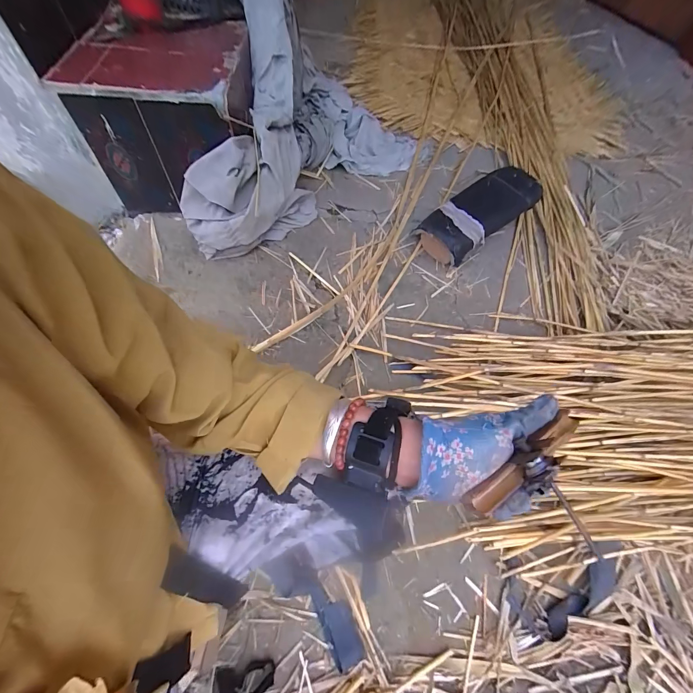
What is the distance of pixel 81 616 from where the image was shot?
0.545 feet

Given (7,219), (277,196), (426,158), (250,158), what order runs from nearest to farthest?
(7,219) < (250,158) < (277,196) < (426,158)

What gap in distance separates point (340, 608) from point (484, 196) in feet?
3.550

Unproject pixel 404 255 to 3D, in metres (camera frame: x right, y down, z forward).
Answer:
(0.174, -0.272, 0.959)

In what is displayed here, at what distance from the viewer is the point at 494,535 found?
623 mm

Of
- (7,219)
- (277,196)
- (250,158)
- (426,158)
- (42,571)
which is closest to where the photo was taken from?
(7,219)

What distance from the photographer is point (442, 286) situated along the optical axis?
36.47 inches

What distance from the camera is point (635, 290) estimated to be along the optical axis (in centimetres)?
91.9

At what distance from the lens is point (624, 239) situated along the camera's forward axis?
1013 mm

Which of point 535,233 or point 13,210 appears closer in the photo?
point 13,210

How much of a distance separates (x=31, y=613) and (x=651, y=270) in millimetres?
1373

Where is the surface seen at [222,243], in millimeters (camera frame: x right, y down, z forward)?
(-331, -273, 852)

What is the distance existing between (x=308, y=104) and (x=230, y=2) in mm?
576

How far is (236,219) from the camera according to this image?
815 mm

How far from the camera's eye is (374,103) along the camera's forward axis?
1503 millimetres

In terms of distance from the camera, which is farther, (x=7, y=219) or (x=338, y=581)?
(x=338, y=581)

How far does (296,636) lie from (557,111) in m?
2.073

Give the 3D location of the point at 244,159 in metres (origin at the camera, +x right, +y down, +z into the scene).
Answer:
(-0.254, -0.466, 0.797)

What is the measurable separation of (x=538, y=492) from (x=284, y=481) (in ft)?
0.683

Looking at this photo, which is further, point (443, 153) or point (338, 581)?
point (443, 153)

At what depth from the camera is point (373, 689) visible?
566 millimetres

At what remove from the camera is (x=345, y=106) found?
49.07 inches

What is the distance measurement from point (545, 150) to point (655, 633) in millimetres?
1405
